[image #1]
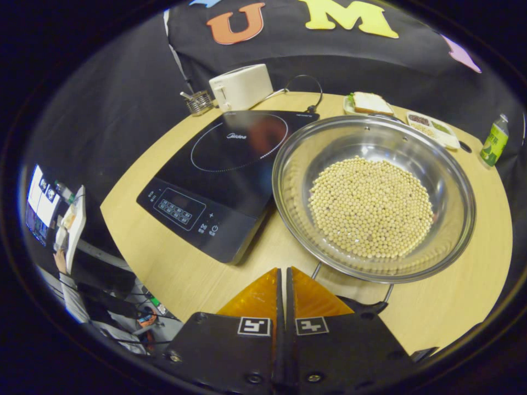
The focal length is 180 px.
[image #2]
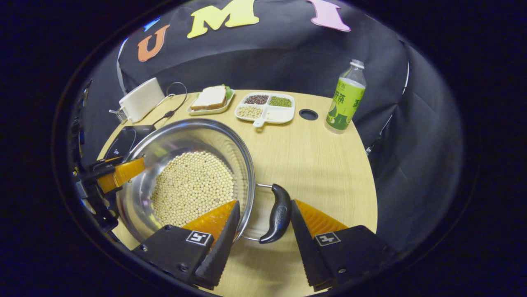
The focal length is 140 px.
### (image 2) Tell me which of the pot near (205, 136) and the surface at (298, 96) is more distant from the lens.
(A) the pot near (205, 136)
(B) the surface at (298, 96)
B

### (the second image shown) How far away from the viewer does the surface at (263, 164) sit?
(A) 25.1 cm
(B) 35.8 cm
A

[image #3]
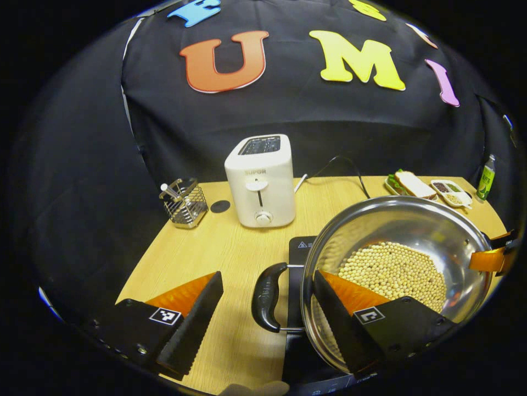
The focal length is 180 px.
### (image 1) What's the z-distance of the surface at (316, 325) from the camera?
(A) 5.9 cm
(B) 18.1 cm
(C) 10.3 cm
A

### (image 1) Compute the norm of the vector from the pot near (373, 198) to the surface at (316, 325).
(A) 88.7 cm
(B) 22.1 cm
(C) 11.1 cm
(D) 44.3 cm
B

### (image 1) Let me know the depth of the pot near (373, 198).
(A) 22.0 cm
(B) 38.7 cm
A

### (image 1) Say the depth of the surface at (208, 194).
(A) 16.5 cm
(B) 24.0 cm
B

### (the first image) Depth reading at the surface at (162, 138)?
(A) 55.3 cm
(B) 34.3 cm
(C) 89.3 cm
A

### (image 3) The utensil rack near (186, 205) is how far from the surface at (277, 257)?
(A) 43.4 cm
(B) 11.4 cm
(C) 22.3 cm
C

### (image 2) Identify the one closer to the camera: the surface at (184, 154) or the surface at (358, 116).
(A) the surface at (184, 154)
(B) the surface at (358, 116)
A

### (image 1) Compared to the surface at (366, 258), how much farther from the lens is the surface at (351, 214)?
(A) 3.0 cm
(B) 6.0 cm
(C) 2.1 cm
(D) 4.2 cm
D

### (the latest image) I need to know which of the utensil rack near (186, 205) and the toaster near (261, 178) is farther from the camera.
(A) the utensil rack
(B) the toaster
A

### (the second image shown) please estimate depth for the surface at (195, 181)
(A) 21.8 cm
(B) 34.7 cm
A

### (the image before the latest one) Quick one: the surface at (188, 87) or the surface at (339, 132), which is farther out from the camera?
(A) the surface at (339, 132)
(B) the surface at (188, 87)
B

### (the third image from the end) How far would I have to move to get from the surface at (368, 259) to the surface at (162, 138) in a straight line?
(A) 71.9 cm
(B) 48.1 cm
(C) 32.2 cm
A

